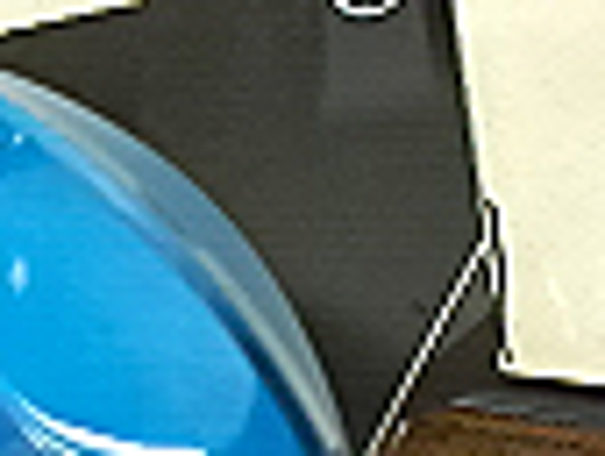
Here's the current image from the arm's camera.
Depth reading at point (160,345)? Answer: About 16.2 cm.
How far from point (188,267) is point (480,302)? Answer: Close to 33.7 cm.
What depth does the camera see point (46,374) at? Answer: The camera is 17.6 cm from point (46,374).
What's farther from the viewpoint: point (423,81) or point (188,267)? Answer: It would be point (423,81).
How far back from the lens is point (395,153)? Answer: Close to 43.6 cm.
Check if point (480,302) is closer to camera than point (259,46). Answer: yes
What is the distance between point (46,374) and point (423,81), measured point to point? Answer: approx 33.9 cm
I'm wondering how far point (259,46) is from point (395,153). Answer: About 12.9 cm.
